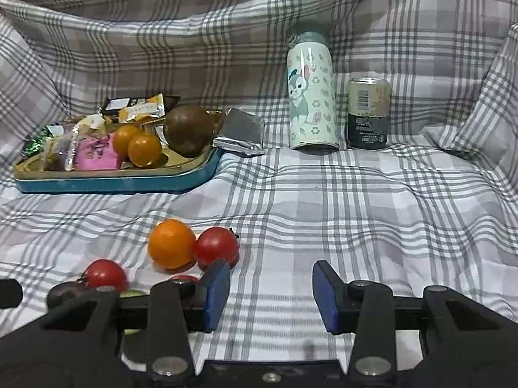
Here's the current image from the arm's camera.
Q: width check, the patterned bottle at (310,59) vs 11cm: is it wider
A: Nope
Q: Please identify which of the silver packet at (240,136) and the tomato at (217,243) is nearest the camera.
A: tomato
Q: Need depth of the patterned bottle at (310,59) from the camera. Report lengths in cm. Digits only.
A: 45.4
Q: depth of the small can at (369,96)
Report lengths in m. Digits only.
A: 0.433
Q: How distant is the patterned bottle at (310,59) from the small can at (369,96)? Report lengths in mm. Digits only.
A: 97
